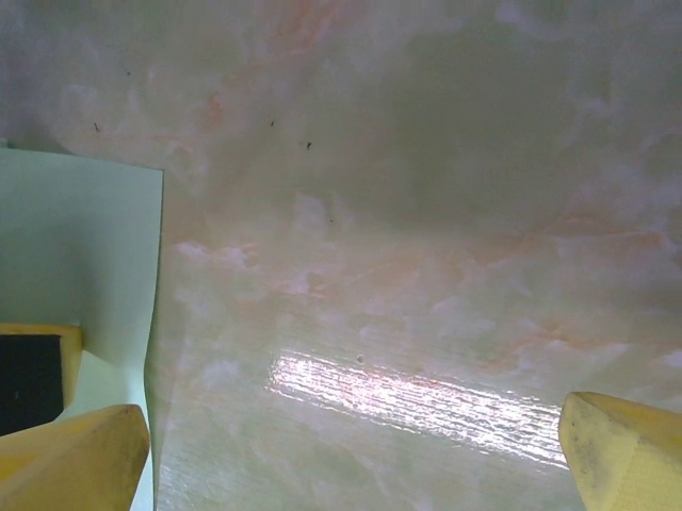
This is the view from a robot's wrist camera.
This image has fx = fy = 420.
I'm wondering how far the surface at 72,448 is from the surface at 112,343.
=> 150 mm
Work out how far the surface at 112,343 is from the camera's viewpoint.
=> 205 mm
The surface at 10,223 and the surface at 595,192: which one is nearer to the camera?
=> the surface at 595,192
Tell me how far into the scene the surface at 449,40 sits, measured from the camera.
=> 125 mm
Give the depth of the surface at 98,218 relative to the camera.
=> 194 mm
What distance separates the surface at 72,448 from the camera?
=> 72 mm
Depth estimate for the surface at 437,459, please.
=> 149 mm
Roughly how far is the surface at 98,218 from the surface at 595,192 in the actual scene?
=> 203 mm
